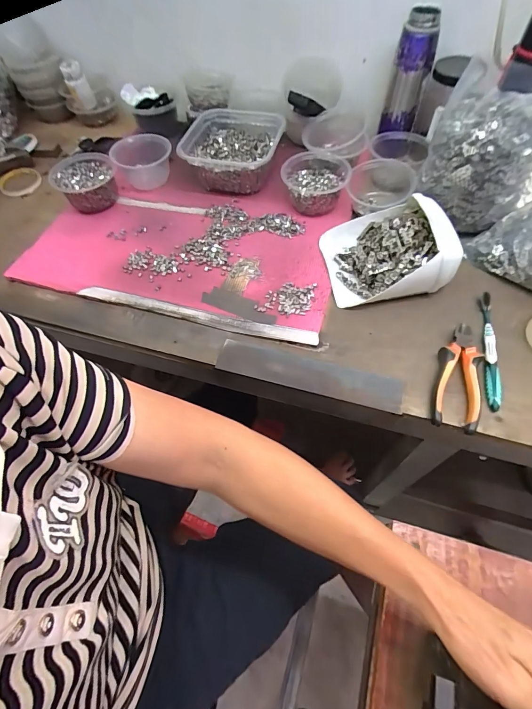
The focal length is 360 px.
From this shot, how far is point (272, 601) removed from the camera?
0.46 metres

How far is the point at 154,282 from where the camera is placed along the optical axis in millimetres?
573

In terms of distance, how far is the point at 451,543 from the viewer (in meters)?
0.41

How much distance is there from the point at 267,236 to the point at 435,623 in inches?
21.34

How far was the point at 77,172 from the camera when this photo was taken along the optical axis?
0.66m

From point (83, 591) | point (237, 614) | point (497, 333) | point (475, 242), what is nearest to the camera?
point (83, 591)

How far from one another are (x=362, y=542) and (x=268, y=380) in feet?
0.75

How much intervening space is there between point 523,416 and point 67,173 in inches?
32.11

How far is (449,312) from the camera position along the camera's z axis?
0.53 meters

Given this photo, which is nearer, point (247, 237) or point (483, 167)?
point (483, 167)

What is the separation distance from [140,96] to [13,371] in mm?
798

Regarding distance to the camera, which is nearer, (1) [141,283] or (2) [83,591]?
(2) [83,591]

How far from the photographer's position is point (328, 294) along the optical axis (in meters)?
0.55

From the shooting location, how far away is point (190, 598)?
461 mm

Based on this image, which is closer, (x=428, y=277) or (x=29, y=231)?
(x=428, y=277)

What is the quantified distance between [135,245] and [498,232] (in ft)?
1.91

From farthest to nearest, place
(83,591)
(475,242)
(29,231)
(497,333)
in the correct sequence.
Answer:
(29,231) → (475,242) → (497,333) → (83,591)

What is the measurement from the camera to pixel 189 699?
0.42 metres

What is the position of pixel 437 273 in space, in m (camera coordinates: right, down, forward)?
(0.235, -0.112, 0.495)

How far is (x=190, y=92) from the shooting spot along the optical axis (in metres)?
0.74

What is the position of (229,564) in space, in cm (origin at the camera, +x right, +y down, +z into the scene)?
(-5.0, 29.0, 49.8)

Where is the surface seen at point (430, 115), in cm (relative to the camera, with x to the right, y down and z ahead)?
(30.3, -44.2, 66.6)

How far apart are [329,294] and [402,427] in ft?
0.72
